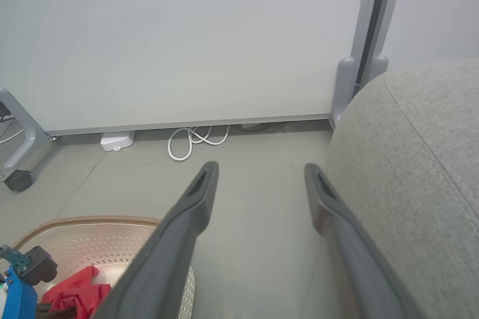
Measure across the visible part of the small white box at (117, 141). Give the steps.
Physical span ~ 10.2 cm
Edge pixels: (100, 143), (133, 140)
Apparent span = sqrt((133 - 100)**2 + (143 - 140)**2) = 33 px
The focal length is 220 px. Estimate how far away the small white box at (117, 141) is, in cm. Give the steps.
Depth = focal length * physical span / apparent span = 220 * 10.2 / 33 = 68.0 cm
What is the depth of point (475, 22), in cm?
44.9
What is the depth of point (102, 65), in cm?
52.9
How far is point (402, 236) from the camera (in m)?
0.158
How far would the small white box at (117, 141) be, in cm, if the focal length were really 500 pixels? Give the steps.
Depth = focal length * physical span / apparent span = 500 * 10.2 / 33 = 154.5 cm
